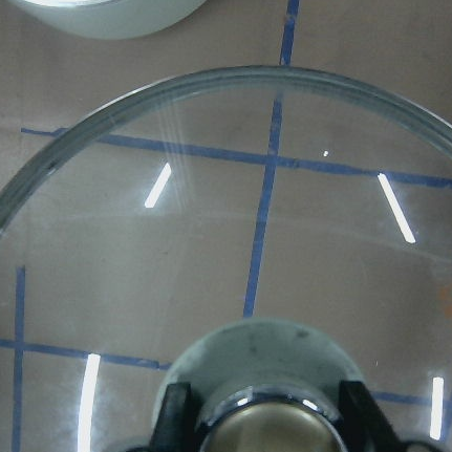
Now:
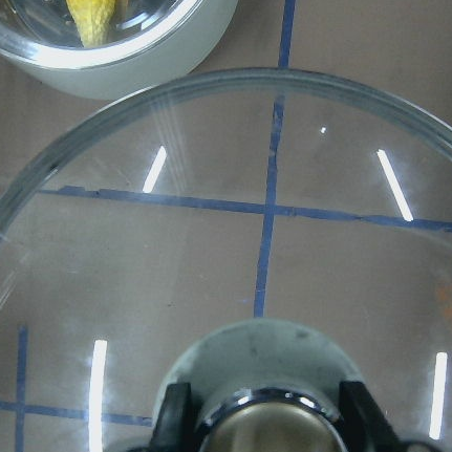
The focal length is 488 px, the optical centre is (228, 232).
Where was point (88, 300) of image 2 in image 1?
[85, 247]
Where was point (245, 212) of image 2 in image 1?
[246, 163]
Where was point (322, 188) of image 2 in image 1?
[326, 141]
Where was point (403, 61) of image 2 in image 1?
[420, 8]
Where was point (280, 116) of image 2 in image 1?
[287, 64]
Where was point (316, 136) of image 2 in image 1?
hidden
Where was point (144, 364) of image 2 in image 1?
[140, 311]
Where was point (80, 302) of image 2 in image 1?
[77, 249]
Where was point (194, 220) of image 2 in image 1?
[194, 170]
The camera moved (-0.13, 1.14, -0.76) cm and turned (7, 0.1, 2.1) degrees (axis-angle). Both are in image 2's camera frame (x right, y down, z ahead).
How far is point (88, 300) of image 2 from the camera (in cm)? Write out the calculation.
In image 1: (85, 247)
Lens distortion: small
Corrected for the turn = (85, 247) rotated by (-7, -0.1, -2.1) degrees = (84, 313)
Parallax in y = 313 - 300 = 13 px
Pixels from centre = 313 - 232 = 81 px
Depth = (focal length * move down - pixels from centre * move ahead) / parallax = (488 * 1.14 - 81 * (-0.76)) / 13 = (556.32 - (-61.56)) / 13 = 617.88 / 13 = 47.5 cm
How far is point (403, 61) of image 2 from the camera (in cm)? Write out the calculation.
In image 1: (420, 8)
Lens distortion: small
Corrected for the turn = (420, 8) rotated by (-7, -0.1, -2.1) degrees = (403, 70)
Parallax in y = 70 - 61 = 9 px, too small to triangulate
Depth by eye: about 47.9 cm
